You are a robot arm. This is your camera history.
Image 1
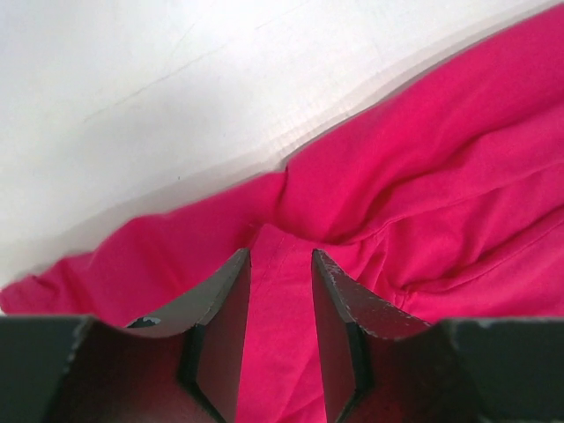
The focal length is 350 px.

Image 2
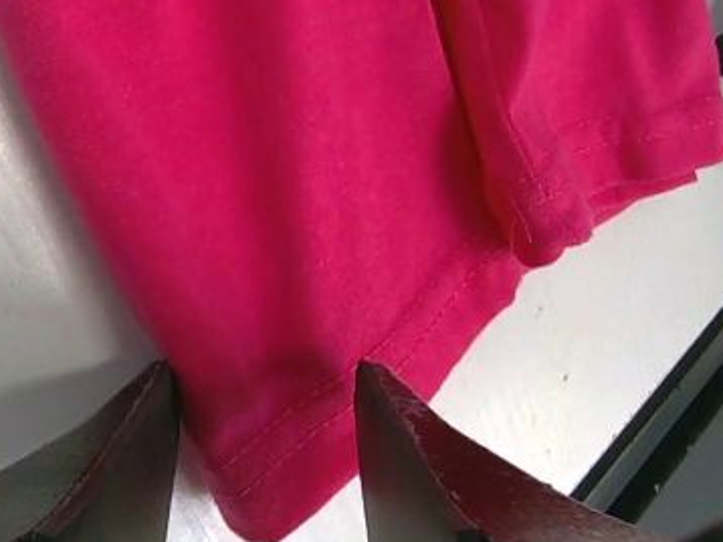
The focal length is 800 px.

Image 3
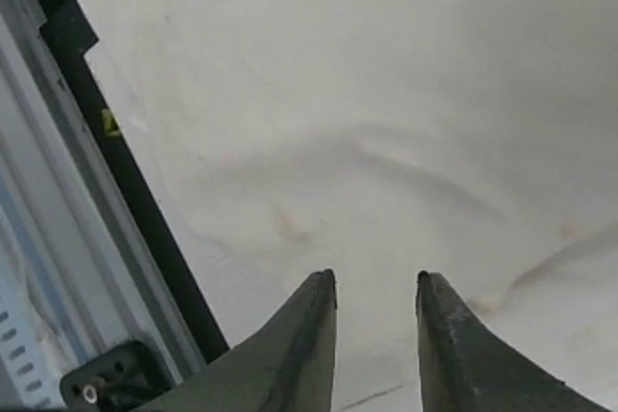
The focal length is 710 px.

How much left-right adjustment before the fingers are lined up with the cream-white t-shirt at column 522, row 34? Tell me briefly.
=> That's 3.8 cm right.
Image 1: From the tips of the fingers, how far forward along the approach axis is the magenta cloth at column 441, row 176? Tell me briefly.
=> Around 8.1 cm forward.
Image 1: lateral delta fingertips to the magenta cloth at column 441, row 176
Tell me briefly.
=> Around 10.3 cm right.
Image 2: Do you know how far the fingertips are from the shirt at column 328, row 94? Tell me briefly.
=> I estimate 5.5 cm.
